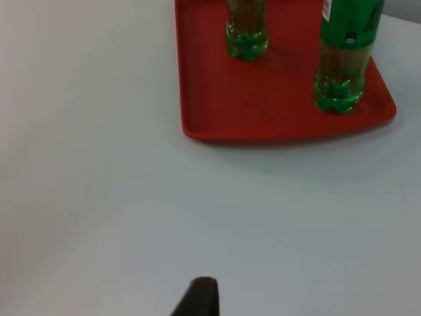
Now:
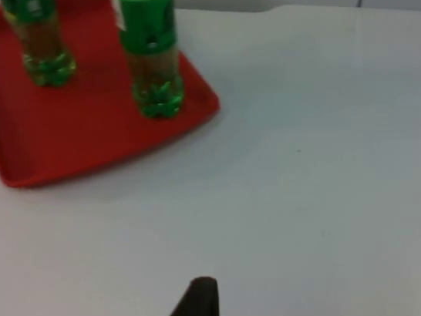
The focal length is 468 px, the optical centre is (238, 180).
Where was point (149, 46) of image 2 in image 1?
[346, 41]
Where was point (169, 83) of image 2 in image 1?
[350, 82]
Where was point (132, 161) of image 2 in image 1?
[293, 145]
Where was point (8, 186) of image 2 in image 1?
[186, 135]
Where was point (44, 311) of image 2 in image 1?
[185, 250]
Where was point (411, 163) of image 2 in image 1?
out of view
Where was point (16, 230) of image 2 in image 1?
[181, 175]
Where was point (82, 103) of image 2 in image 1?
[264, 81]
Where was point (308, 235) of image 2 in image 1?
out of view
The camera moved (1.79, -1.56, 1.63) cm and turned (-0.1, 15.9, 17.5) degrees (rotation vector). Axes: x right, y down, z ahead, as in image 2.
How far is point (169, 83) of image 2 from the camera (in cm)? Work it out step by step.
In image 1: (350, 82)
Lens distortion: small
Without the rotation = (350, 82) rotated by (0.1, -15.9, -17.5) degrees = (186, 74)
Disparity in x = 186 − 169 = 17 px
Pixels from centre = 186 − 238 = -52 px
Depth = (focal length × move right − pixels from centre × move ahead) ÷ disparity = (468 × 1.79 − (-52) × 1.63) ÷ 17 = (837.72 − (-84.76)) ÷ 17 = 922.48 ÷ 17 = 54.3 cm
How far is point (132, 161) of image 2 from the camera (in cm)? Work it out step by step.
In image 1: (293, 145)
Lens distortion: small
Without the rotation = (293, 145) rotated by (0.1, -15.9, -17.5) degrees = (151, 149)
Disparity in x = 151 − 132 = 19 px
Pixels from centre = 151 − 238 = -87 px
Depth = (focal length × move right − pixels from centre × move ahead) ÷ disparity = (468 × 1.79 − (-87) × 1.63) ÷ 19 = (837.72 − (-141.81)) ÷ 19 = 979.53 ÷ 19 = 51.6 cm
